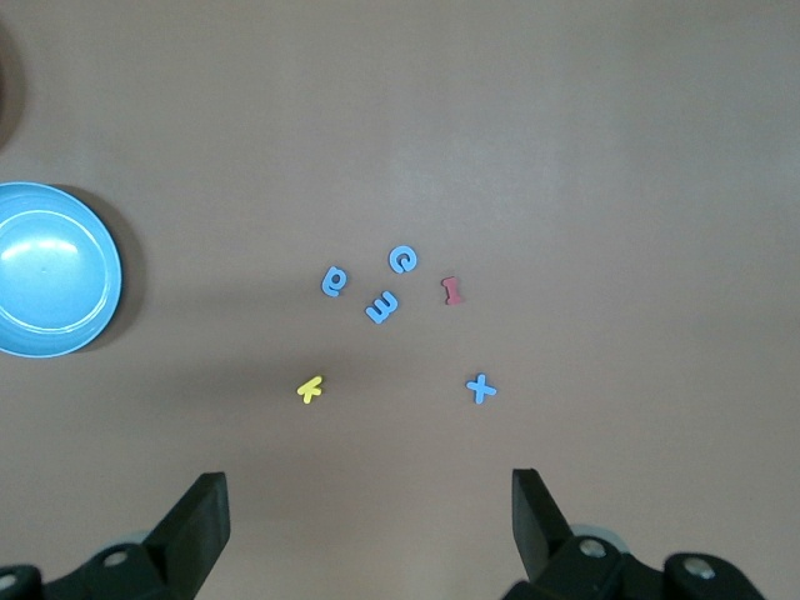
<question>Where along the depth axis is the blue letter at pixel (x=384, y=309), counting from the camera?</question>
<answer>0.576 m</answer>
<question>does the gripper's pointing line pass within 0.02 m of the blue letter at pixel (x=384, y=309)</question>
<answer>yes</answer>
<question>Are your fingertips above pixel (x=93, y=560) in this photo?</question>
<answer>yes</answer>
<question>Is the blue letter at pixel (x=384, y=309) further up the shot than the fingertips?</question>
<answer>yes</answer>
